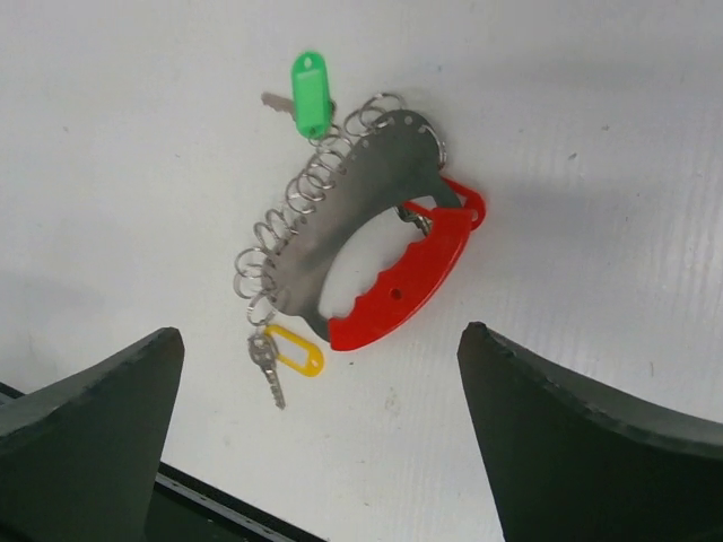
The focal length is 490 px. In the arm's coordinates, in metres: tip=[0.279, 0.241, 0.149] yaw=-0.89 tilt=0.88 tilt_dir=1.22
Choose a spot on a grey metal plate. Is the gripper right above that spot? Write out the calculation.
Grey metal plate: at (354, 213)
Where the gripper would land: (447, 278)
Offset right in the picture ≈ -0.057 m
Offset up in the picture ≈ 0.032 m
Picture right, in the arm's axes = (cos(yaw), sin(yaw)) = (cos(-0.89), sin(-0.89)) = (0.629, -0.777)
Picture up, in the arm's axes = (-sin(yaw), cos(yaw)) = (0.777, 0.629)
Move = offset right * picture right + offset up * picture up = -0.057 * (0.629, -0.777) + 0.032 * (0.777, 0.629) = (-0.011, 0.064) m
Goal = tip + move = (0.279, 0.241) + (-0.011, 0.064) = (0.268, 0.305) m
Length of the move = sqrt((-0.011)^2 + 0.064^2) = 0.065 m
Lined up (within 0.02 m)? 0.065 >= 0.02, so no
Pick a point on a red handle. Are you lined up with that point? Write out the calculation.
Red handle: at (408, 277)
Where the gripper would land: (447, 278)
Offset right in the picture ≈ -0.022 m
Offset up in the picture ≈ -0.002 m
Picture right, in the arm's axes = (cos(yaw), sin(yaw)) = (cos(-0.89), sin(-0.89)) = (0.629, -0.777)
Picture up, in the arm's axes = (-sin(yaw), cos(yaw)) = (0.777, 0.629)
Move = offset right * picture right + offset up * picture up = -0.022 * (0.629, -0.777) + (-0.002) * (0.777, 0.629) = (-0.015, 0.016) m
Goal = tip + move = (0.279, 0.241) + (-0.015, 0.016) = (0.264, 0.257) m
Length of the move = sqrt((-0.015)^2 + 0.016^2) = 0.022 m
Lined up (within 0.02 m)? 0.022 >= 0.02, so no
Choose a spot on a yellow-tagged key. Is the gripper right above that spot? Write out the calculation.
Yellow-tagged key: at (294, 352)
Where the gripper would land: (447, 278)
Offset right in the picture ≈ -0.103 m
Offset up in the picture ≈ -0.060 m
Picture right, in the arm's axes = (cos(yaw), sin(yaw)) = (cos(-0.89), sin(-0.89)) = (0.629, -0.777)
Picture up, in the arm's axes = (-sin(yaw), cos(yaw)) = (0.777, 0.629)
Move = offset right * picture right + offset up * picture up = -0.103 * (0.629, -0.777) + (-0.060) * (0.777, 0.629) = (-0.111, 0.042) m
Goal = tip + move = (0.279, 0.241) + (-0.111, 0.042) = (0.168, 0.283) m
Length of the move = sqrt((-0.111)^2 + 0.042^2) = 0.119 m
Lined up (within 0.02 m)? 0.119 >= 0.02, so no
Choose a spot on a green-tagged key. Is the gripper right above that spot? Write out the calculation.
Green-tagged key: at (308, 79)
Where the gripper would land: (447, 278)
Offset right in the picture ≈ -0.085 m
Offset up in the picture ≈ 0.108 m
Picture right, in the arm's axes = (cos(yaw), sin(yaw)) = (cos(-0.89), sin(-0.89)) = (0.629, -0.777)
Picture up, in the arm's axes = (-sin(yaw), cos(yaw)) = (0.777, 0.629)
Move = offset right * picture right + offset up * picture up = -0.085 * (0.629, -0.777) + 0.108 * (0.777, 0.629) = (0.030, 0.134) m
Goal = tip + move = (0.279, 0.241) + (0.030, 0.134) = (0.309, 0.375) m
Length of the move = sqrt(0.030^2 + 0.134^2) = 0.137 m
Lined up (within 0.02 m)? 0.137 >= 0.02, so no
